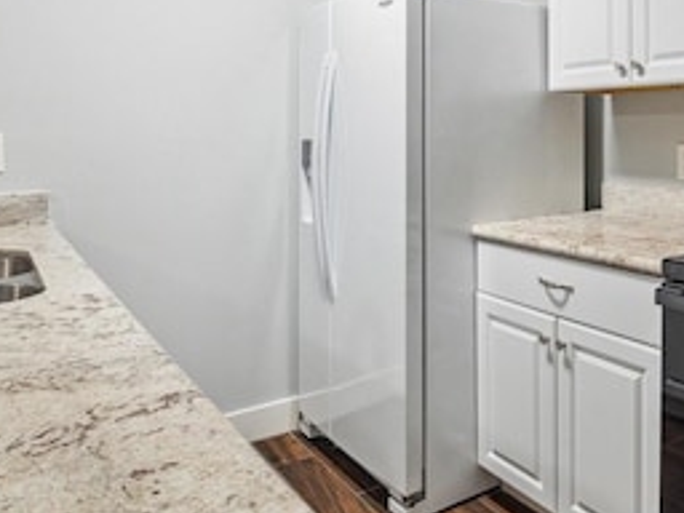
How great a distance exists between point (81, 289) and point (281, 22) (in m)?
1.63

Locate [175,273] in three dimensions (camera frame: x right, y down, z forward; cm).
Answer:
(-56, 4, 280)

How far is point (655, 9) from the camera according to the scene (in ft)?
5.97

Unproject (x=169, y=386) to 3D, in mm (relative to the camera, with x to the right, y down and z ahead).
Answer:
(-188, 143, 938)

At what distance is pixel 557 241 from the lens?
1.89 m

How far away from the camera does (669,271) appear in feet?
4.90

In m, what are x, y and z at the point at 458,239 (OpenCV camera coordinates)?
(0.38, -0.06, 2.23)

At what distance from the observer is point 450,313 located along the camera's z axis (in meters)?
2.26

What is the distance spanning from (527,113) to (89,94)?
1.48 m

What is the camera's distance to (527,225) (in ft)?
7.15

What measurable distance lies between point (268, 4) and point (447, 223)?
121 centimetres

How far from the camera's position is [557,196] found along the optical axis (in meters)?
2.38

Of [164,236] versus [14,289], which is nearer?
[14,289]

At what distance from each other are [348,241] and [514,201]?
0.58m

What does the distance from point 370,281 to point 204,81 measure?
101 cm

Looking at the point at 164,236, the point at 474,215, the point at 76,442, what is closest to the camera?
the point at 76,442

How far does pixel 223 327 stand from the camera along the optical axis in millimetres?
2901

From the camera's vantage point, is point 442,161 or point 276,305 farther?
point 276,305

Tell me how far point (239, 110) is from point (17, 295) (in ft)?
3.95

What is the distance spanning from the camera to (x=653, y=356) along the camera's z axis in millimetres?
1623

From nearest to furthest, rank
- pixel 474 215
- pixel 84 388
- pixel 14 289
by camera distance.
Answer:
pixel 84 388 < pixel 14 289 < pixel 474 215

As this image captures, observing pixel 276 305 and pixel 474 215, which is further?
pixel 276 305

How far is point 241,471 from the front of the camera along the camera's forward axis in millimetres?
701
